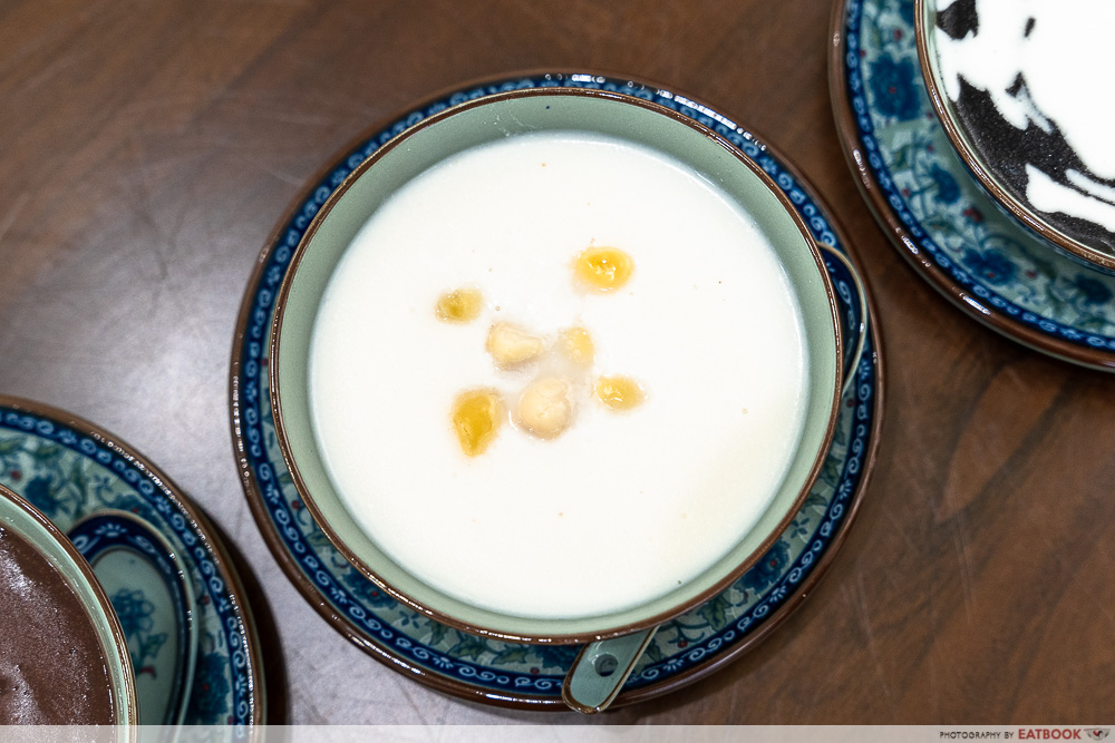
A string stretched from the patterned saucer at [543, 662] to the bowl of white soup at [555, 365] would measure 69 millimeters.
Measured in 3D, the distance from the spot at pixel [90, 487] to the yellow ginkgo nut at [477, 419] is 98 millimeters.
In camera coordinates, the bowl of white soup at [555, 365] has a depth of 290 millimeters.
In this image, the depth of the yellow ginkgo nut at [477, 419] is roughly 283 millimeters.
